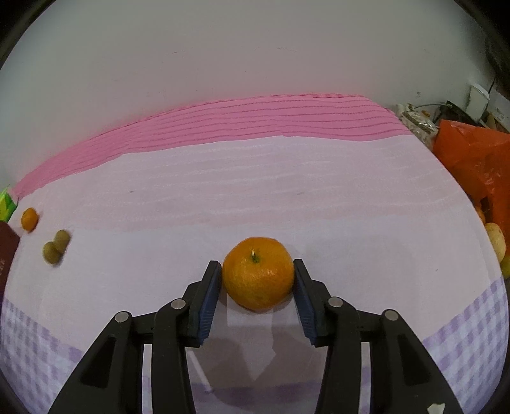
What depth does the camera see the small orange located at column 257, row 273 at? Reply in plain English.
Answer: The small orange located at column 257, row 273 lies at roughly 9.7 cm from the camera.
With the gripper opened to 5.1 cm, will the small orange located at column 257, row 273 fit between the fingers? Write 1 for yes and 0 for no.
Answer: 1
